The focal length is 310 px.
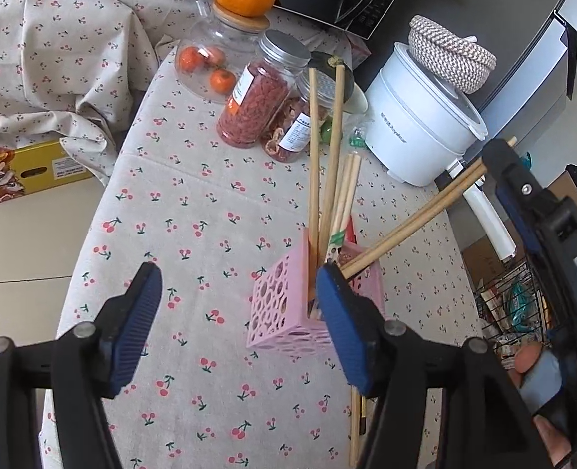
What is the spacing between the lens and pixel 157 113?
0.332 m

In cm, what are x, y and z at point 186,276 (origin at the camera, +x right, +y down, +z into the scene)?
(-9.1, 3.9, 26.6)

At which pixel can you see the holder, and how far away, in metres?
(281,312), 0.222 metres

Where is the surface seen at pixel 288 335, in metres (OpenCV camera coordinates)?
(0.002, 0.076, 0.223)

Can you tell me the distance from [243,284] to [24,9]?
47.6 cm

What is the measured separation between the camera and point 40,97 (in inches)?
13.27

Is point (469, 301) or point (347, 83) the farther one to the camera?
point (469, 301)

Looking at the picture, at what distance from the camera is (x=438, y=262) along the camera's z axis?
0.484 metres

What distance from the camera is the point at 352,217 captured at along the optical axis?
422 mm

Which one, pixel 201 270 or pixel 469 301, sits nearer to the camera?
pixel 201 270

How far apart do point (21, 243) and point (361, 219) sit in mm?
607

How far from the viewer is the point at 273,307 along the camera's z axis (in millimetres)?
240

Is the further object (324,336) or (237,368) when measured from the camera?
(237,368)

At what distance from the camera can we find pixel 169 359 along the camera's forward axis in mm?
222

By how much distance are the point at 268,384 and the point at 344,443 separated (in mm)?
109

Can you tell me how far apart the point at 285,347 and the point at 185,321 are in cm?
8.8

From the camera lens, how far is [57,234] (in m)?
0.473

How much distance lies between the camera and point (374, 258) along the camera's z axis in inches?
9.09
